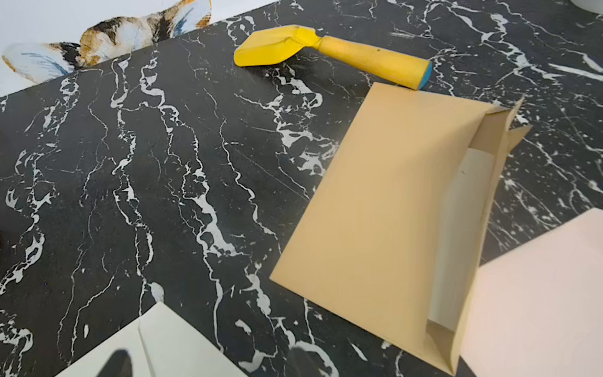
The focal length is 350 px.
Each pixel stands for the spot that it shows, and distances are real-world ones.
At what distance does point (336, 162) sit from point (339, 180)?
0.017 metres

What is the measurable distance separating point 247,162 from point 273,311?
0.124 m

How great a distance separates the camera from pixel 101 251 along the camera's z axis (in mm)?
254

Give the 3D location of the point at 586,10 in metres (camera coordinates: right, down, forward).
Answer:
(0.268, -0.166, 0.420)

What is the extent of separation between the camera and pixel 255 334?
8.87 inches

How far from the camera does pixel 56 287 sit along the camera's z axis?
0.773 ft

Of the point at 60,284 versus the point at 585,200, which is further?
the point at 585,200

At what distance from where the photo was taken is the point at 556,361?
22.6cm

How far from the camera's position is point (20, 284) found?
0.235 meters

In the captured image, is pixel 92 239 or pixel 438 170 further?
pixel 438 170

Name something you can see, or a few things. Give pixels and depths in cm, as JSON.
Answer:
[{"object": "white sheet", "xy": [461, 216], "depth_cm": 27.5}]

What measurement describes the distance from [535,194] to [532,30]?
0.200 m

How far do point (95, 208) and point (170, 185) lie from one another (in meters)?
0.070

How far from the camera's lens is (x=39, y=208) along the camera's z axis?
10.92 inches

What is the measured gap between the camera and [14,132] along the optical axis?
0.337 m

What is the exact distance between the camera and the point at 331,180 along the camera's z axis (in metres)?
0.294

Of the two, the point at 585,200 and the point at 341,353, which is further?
the point at 585,200

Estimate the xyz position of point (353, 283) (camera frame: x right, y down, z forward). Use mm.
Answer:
(29, 57, 246)
